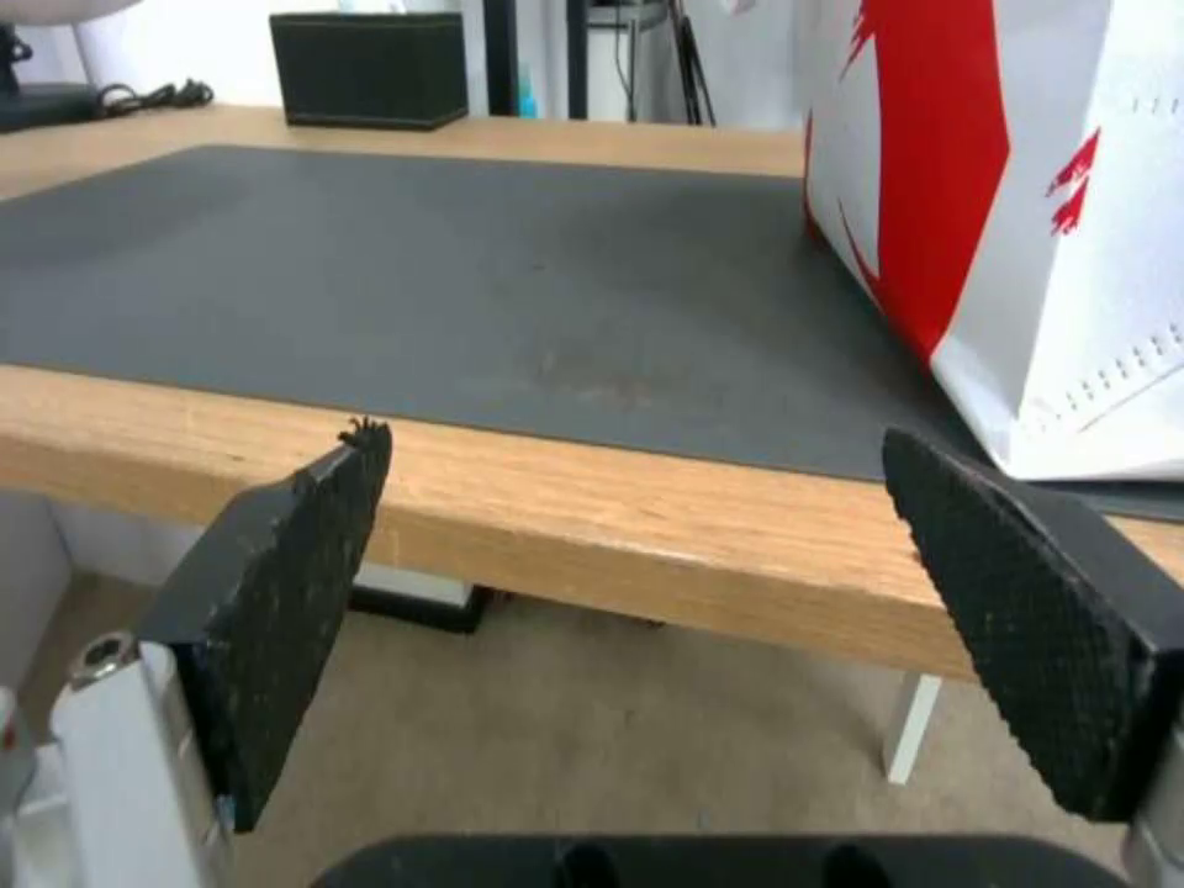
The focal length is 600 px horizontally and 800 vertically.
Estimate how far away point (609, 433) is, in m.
0.261
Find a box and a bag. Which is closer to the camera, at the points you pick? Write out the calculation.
Box: at (368, 68), depth ≈ 72.7 cm
Bag: at (1024, 209), depth ≈ 20.4 cm
Comparison: 20.4 < 72.7
Answer: bag
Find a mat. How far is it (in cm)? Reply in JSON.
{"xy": [433, 283], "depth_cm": 37.6}
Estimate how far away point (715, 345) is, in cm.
31.6
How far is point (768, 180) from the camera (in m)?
0.551
